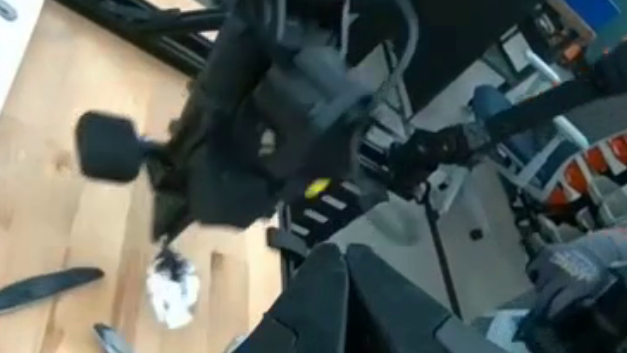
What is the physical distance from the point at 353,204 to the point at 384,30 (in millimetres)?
302

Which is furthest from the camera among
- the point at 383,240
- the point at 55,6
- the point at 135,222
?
the point at 383,240

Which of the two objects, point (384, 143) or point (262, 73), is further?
point (384, 143)

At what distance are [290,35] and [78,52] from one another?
33.8 centimetres

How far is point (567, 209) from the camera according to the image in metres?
3.332

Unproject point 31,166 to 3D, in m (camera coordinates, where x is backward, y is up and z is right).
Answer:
(-0.473, 0.009, -0.243)

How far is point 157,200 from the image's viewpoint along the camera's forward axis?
0.448m

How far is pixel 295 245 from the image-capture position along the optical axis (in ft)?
2.139

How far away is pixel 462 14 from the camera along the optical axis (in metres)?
3.071

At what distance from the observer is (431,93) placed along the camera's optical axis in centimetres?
323.2

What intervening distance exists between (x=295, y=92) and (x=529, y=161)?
8.056 ft

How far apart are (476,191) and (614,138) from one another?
38.05 inches

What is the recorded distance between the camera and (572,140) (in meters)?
2.468

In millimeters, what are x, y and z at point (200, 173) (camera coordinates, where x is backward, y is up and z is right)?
(-393, 2, -80)

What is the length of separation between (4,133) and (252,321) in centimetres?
28.5

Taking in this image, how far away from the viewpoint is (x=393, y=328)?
0.243 ft

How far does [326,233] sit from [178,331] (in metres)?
0.466

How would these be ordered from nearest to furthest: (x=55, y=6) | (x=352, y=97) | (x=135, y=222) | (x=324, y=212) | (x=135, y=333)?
(x=352, y=97), (x=135, y=333), (x=135, y=222), (x=55, y=6), (x=324, y=212)

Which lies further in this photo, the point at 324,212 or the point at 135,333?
the point at 324,212

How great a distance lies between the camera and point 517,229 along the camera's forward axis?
351.8 cm

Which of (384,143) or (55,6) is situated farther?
(384,143)

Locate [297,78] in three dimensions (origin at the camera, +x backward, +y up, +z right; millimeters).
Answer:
(-355, 62, -11)

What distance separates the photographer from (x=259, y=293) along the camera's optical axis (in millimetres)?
577
